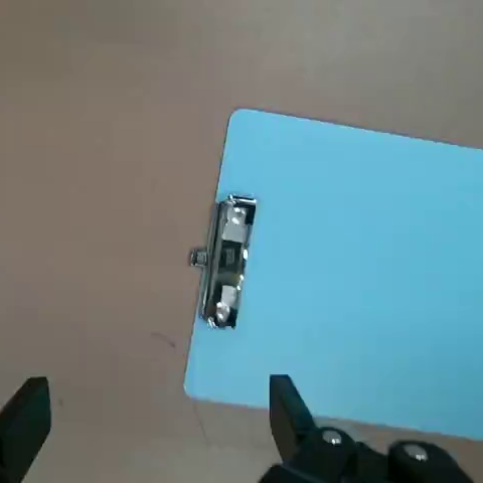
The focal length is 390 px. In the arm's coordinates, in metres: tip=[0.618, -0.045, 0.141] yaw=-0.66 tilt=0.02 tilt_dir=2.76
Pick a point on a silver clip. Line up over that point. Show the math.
Silver clip: pixel (221, 259)
Spot straight below the gripper: (177, 294)
Offset right in the image: about 0.033 m
Offset up in the image: about 0.027 m
Image right, in the arm's axes = (cos(yaw), sin(yaw)) = (cos(-0.66), sin(-0.66)) = (0.790, -0.613)
Image up, in the arm's axes = (-sin(yaw), cos(yaw)) = (0.613, 0.790)
Move = offset right * image right + offset up * image up = 0.033 * (0.790, -0.613) + 0.027 * (0.613, 0.790) = (0.043, 0.001) m
New position = tip + move = (0.618, -0.045) + (0.043, 0.001) = (0.661, -0.044) m
Distance to move = sqrt(0.043^2 + 0.001^2) = 0.043 m
Lined up before moving (within 0.02 m)? 0.043 >= 0.02, so no
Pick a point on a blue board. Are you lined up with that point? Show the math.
Blue board: pixel (374, 291)
Spot straight below the gripper: (177, 294)
Offset right in the image: about 0.149 m
Offset up in the image: about 0.000 m
Image right, in the arm's axes = (cos(yaw), sin(yaw)) = (cos(-0.66), sin(-0.66)) = (0.790, -0.613)
Image up, in the arm's axes = (-sin(yaw), cos(yaw)) = (0.613, 0.790)
Move = offset right * image right + offset up * image up = 0.149 * (0.790, -0.613) + 0.000 * (0.613, 0.790) = (0.118, -0.091) m
New position = tip + move = (0.618, -0.045) + (0.118, -0.091) = (0.736, -0.136) m
Distance to move = sqrt(0.118^2 + (-0.091)^2) = 0.149 m
Lined up (within 0.02 m)? 0.149 >= 0.02, so no
